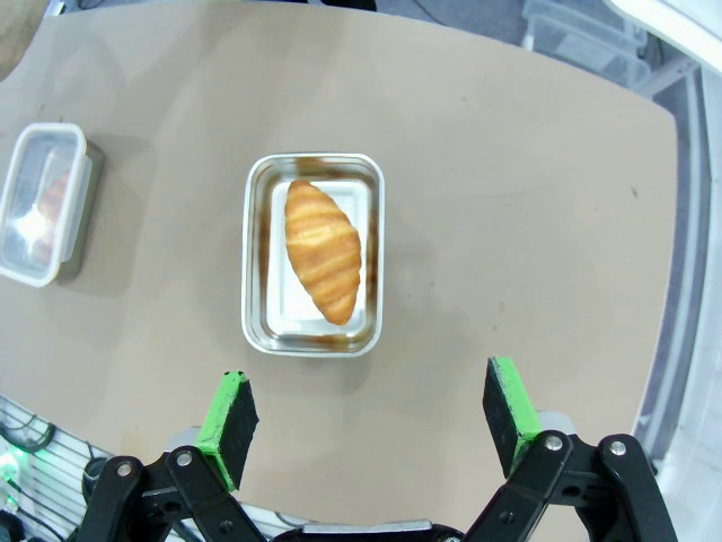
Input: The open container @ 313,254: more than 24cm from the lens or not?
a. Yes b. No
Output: a
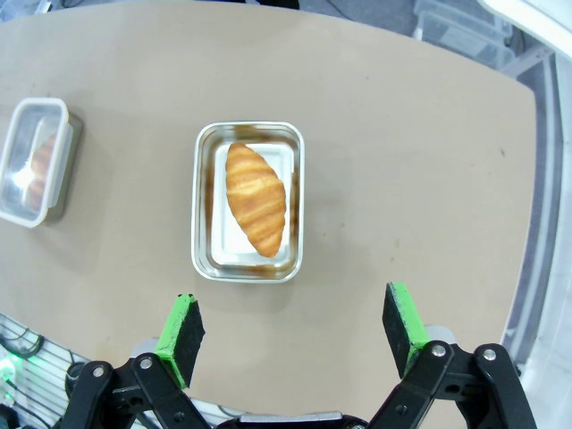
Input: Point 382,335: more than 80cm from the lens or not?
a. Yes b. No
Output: b
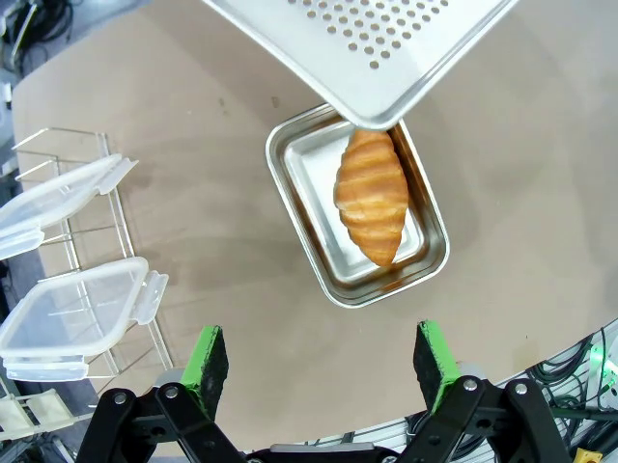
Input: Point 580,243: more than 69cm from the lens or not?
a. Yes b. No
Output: b
